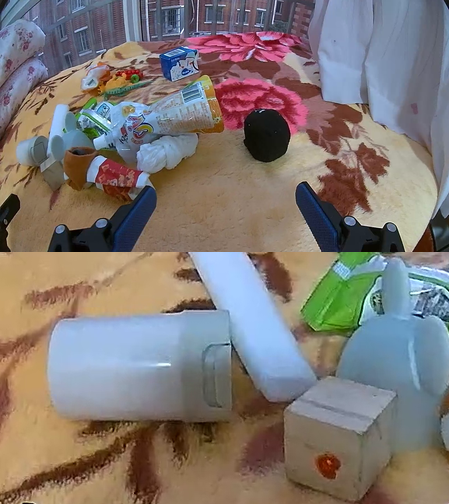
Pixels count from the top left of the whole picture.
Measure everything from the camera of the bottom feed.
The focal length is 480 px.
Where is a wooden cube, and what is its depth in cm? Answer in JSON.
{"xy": [342, 448], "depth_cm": 17.3}
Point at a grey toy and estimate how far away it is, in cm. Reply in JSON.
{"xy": [392, 370], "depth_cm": 19.7}
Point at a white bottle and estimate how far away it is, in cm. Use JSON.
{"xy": [139, 378], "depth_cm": 18.9}
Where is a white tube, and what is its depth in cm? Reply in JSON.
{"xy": [250, 317], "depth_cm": 23.5}
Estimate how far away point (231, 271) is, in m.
0.256
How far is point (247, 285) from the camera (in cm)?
25.1
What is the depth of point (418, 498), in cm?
18.0
